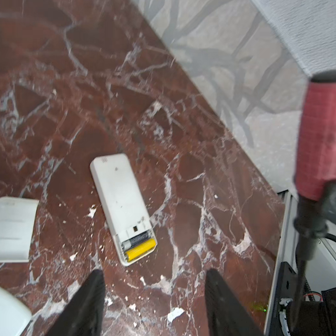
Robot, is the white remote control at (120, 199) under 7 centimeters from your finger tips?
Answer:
no
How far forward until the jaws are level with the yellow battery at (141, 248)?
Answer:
The remaining forward travel before the fingers are even with the yellow battery at (141, 248) is 13 centimeters.
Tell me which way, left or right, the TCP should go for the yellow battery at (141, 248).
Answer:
In the photo, the yellow battery at (141, 248) is found to the left of the gripper.
